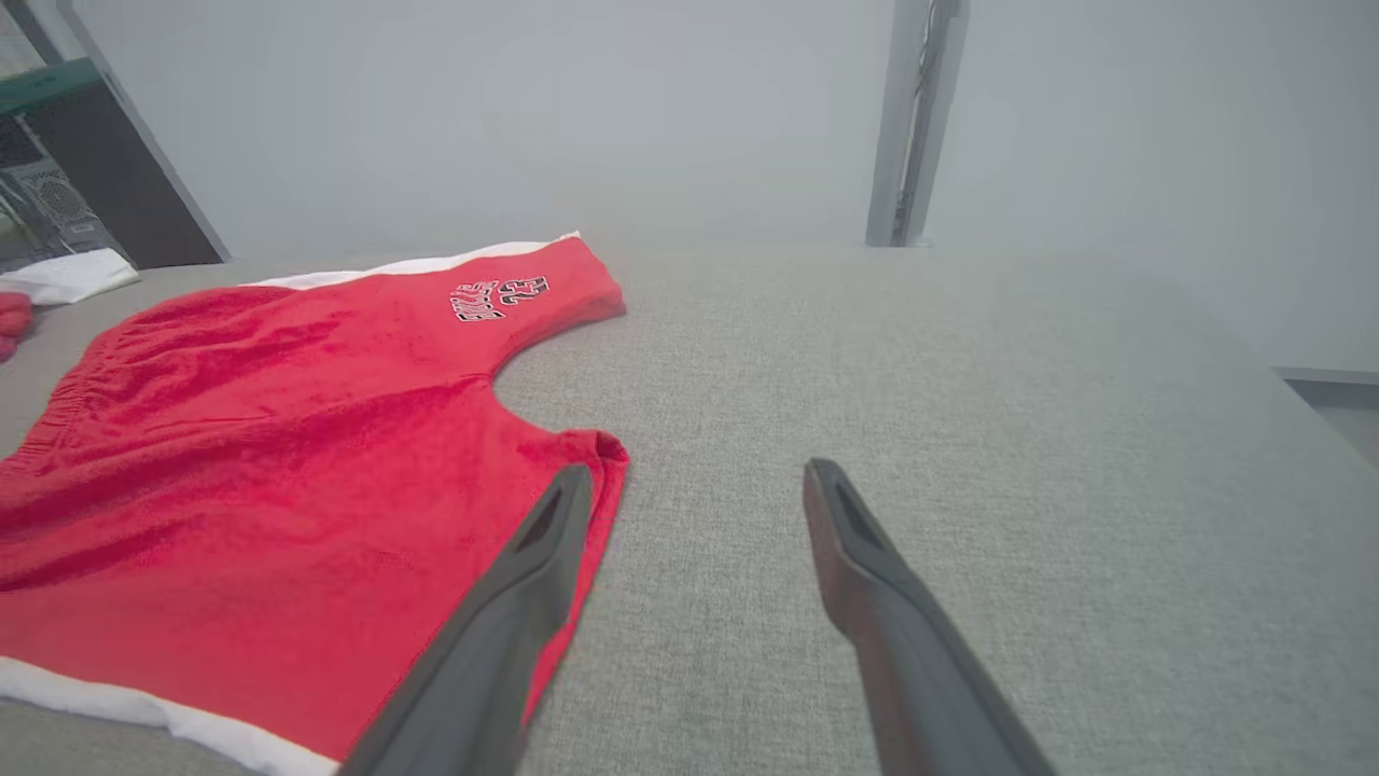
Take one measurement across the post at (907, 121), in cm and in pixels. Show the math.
Physical size ≈ 6.8 cm
Edges: (881, 118), (945, 126)
Size in the image = √((945 − 881)² + (126 − 118)²) = 64 px
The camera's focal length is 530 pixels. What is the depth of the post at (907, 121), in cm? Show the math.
Distance = focal length × physical size ÷ size in the image = 530 × 6.8 ÷ 64 = 56.3 cm
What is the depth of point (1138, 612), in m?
0.17
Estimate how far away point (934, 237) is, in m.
0.63
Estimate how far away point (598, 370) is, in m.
0.27
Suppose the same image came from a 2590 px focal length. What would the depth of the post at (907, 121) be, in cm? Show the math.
Distance = focal length × physical size ÷ size in the image = 2590 × 6.8 ÷ 64 = 275.2 cm
